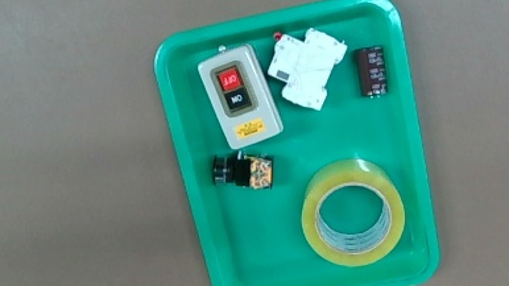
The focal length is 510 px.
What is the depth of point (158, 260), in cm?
62.4
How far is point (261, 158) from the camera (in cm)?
56.9
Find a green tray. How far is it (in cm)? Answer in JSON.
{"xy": [256, 261], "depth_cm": 62.0}
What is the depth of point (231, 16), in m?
0.555
